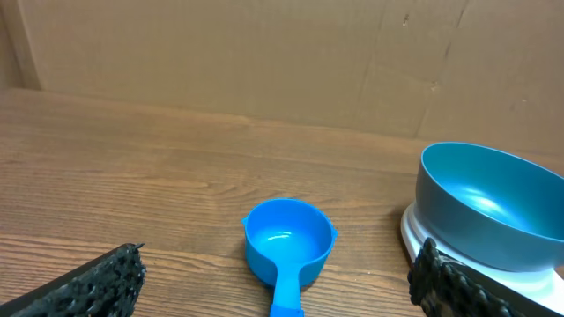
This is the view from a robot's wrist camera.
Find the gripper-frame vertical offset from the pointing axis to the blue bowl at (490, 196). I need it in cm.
12.9 down
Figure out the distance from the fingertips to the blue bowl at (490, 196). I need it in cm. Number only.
37.4
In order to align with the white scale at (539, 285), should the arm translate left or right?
right
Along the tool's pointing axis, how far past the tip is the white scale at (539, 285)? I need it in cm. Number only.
12.1
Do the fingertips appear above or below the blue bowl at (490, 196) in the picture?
below
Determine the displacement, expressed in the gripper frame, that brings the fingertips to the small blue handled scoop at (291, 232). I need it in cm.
1.0 to the right, then 14.4 down, then 18.2 forward
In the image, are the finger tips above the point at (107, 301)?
yes
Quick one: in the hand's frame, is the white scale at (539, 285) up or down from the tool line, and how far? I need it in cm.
15.7 down
